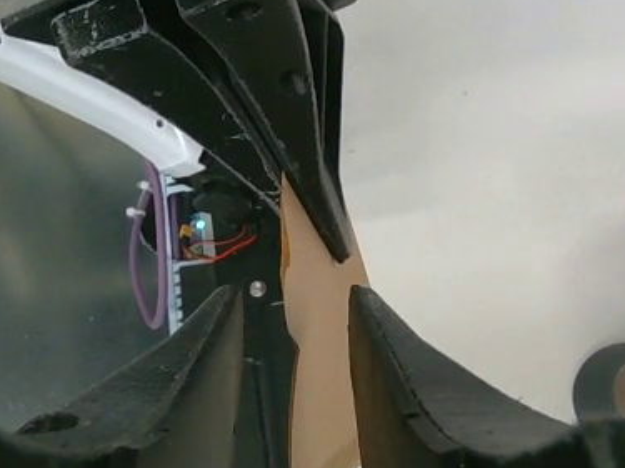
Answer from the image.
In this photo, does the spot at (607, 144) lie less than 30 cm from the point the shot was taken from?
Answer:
No.
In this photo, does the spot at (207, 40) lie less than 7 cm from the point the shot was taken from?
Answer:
No.
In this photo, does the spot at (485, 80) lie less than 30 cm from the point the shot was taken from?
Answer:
No.
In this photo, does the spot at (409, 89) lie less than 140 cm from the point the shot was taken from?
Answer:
Yes.
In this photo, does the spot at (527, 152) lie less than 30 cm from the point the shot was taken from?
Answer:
No.
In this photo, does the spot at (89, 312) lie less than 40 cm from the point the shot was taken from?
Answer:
No.
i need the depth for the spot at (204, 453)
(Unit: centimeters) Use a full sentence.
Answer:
The z-distance from the camera to the spot at (204, 453) is 8.5 cm.
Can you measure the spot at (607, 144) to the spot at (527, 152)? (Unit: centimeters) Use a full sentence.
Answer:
The actual distance between the spot at (607, 144) and the spot at (527, 152) is close to 7.0 cm.
